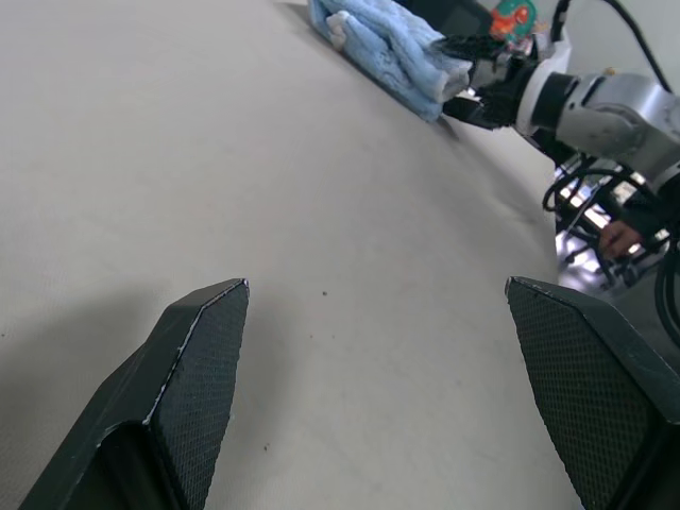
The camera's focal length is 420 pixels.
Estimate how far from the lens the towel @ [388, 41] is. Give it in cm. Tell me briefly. The depth of the towel @ [388, 41] is 38.3 centimeters.
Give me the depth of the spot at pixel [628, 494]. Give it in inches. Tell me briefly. Seen from the camera, the spot at pixel [628, 494] lies at a depth of 2.4 inches.
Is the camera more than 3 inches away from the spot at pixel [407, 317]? Yep.
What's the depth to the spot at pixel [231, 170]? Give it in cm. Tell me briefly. The z-distance from the camera to the spot at pixel [231, 170] is 18.3 centimeters.
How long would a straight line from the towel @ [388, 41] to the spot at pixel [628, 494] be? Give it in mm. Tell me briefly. The real-world distance between the towel @ [388, 41] and the spot at pixel [628, 494] is approximately 397 millimeters.
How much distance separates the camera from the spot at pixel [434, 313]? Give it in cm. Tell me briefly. The camera is separated from the spot at pixel [434, 313] by 20.1 centimeters.
